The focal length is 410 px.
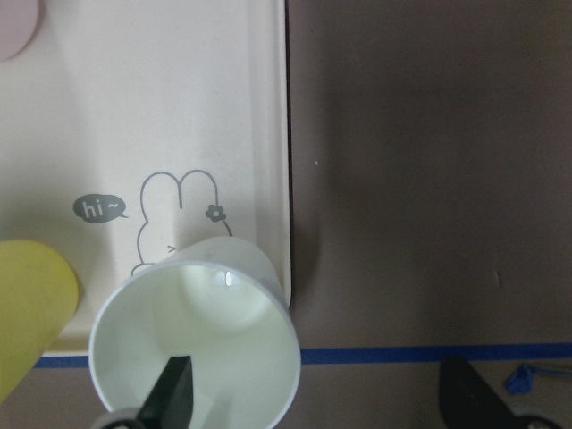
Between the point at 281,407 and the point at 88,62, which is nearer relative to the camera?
the point at 281,407

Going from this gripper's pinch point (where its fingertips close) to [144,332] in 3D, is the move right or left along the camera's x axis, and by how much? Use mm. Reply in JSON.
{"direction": "left", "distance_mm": 77}

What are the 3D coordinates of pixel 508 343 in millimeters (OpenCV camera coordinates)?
(129, 75, 242)

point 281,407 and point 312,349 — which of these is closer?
point 281,407

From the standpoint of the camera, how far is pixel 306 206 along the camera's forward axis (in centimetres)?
22.8

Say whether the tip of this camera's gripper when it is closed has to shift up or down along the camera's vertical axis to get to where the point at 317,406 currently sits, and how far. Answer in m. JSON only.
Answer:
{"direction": "down", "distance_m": 0.057}

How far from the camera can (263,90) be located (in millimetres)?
215

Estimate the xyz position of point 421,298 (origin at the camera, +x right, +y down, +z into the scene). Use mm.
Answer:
(76, 47, 237)

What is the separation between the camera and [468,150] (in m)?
0.223

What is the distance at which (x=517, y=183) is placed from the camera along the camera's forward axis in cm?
22.6

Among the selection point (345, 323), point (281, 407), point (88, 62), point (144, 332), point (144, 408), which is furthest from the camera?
point (345, 323)

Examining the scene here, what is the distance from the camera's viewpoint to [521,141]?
0.729 feet

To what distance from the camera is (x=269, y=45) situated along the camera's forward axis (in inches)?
8.28

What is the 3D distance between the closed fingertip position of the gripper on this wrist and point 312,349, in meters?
0.085

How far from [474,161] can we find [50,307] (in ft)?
0.743

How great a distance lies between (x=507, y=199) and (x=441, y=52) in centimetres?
8.7

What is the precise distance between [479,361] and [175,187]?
0.202 metres

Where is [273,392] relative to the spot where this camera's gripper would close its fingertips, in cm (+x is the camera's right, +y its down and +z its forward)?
(-1.8, 1.2, 0.2)

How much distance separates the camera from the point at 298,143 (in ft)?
0.728

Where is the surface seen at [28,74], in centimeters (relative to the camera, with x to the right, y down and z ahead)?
(-13.4, -7.3, 21.3)

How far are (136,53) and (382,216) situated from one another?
0.509ft

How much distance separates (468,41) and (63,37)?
20.7 centimetres

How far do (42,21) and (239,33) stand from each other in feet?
0.328

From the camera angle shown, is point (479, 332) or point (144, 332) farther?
point (479, 332)

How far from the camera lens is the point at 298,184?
0.226 meters

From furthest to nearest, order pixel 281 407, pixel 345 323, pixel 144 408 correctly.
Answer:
pixel 345 323
pixel 281 407
pixel 144 408

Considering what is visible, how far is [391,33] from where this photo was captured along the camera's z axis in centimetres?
21.2
